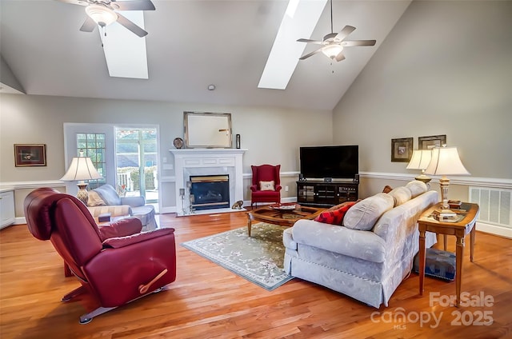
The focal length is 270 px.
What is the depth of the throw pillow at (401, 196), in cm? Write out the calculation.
Endpoints: (393, 200), (410, 191)
Actual span ≈ 21.1 cm
Span in pixels = √((410 - 393)² + (200 - 191)²) = 19 px
Depth = focal length · actual span / span in pixels = 270 · 21.1 / 19 = 299.8 cm
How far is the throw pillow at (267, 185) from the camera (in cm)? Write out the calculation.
Endpoints: (259, 185), (274, 185)
Actual span ≈ 36.2 cm
Span in pixels = 274 - 259 = 15 px
Depth = focal length · actual span / span in pixels = 270 · 36.2 / 15 = 651.6 cm
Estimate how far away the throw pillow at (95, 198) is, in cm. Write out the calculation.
Endpoints: (87, 204), (106, 204)
Actual span ≈ 29.3 cm
Span in pixels = 106 - 87 = 19 px
Depth = focal length · actual span / span in pixels = 270 · 29.3 / 19 = 416.4 cm
